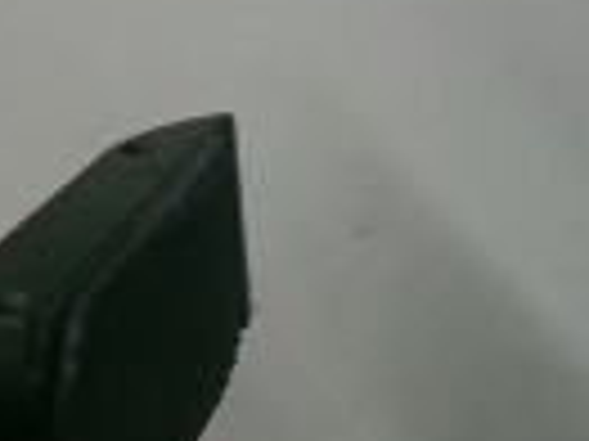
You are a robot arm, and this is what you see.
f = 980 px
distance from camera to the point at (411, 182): 13 cm
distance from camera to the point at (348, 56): 14 cm
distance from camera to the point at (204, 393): 9 cm
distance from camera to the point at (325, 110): 14 cm
